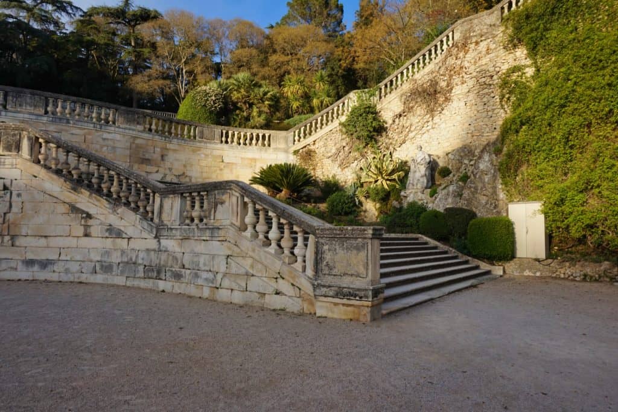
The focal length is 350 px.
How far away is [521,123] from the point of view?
10.5 meters

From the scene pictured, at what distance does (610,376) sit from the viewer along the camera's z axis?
2.98 meters

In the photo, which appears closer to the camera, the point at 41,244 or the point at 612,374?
the point at 612,374

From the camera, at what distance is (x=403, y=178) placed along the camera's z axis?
44.3 ft

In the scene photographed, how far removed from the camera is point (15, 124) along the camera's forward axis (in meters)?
7.45

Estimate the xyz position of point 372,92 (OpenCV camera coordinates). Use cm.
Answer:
(271, -487, 1522)

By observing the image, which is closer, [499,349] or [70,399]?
[70,399]

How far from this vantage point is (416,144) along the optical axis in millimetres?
14102

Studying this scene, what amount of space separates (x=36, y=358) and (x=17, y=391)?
716 mm

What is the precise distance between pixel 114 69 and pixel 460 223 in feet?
91.5

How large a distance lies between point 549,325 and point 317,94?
20.2 metres

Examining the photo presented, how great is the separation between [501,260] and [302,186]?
23.5 feet

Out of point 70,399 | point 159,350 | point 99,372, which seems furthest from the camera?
point 159,350

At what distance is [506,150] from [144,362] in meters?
11.2

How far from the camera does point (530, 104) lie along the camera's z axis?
1025 centimetres

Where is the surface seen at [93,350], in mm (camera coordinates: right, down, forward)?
(-2044, 1368, 3361)

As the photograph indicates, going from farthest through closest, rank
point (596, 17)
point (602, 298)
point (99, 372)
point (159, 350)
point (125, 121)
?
1. point (125, 121)
2. point (596, 17)
3. point (602, 298)
4. point (159, 350)
5. point (99, 372)

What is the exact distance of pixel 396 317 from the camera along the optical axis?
15.8 feet

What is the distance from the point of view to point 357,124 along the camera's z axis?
1500 centimetres

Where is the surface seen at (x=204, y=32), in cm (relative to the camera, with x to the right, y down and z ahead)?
(-884, -1473, 3003)

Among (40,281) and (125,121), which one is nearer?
(40,281)

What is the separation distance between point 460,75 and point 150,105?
2486 centimetres

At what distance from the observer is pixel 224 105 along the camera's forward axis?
59.4ft
